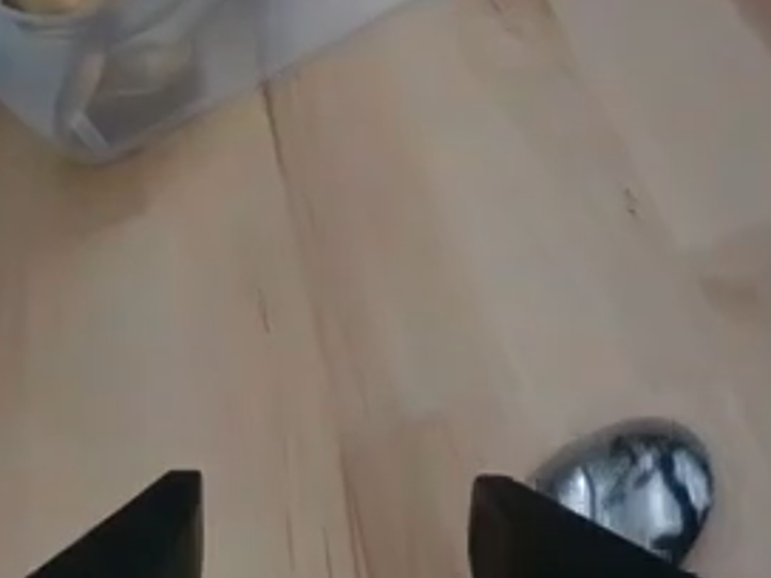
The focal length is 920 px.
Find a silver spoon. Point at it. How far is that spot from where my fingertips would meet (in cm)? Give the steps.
Where the fingertips would meet: at (354, 524), depth ≈ 11.0 cm
Silver spoon: at (636, 485), depth ≈ 18.7 cm
Forward = object depth − fingertip depth = 18.7 − 11.0 = 7.7 cm
Right of the fingertips ≈ 6.5 cm
Down from the fingertips ≈ 0.6 cm
Distance = √(forward² + right² + down²) = √(7.7² + 6.5² + 0.6²) = 10.1 cm
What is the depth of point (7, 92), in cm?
29.0
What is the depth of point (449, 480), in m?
0.209
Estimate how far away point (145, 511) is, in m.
0.092
